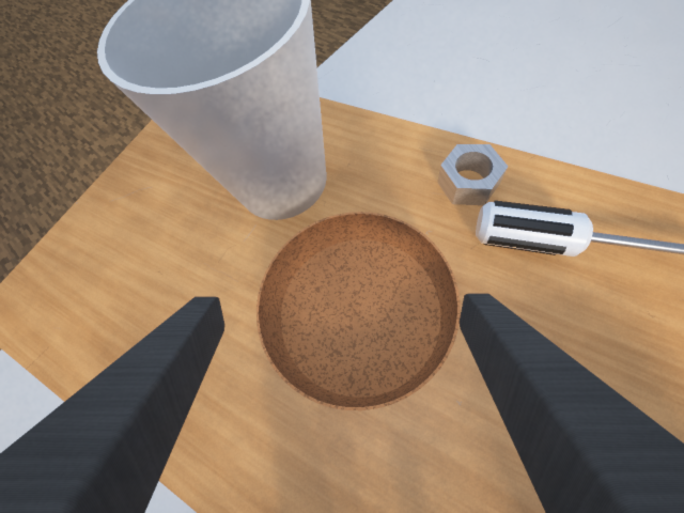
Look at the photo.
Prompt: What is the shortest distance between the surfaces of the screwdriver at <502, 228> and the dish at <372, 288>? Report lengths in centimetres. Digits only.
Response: 2.8

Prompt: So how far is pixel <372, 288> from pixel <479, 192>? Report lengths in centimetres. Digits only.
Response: 8.1

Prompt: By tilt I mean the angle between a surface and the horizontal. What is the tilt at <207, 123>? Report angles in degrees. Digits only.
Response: 83

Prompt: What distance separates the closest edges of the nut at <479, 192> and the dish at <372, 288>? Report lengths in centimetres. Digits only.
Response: 3.8

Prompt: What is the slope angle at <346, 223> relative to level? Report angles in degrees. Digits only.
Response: 82

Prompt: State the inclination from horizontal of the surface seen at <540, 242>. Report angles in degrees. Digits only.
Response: 52

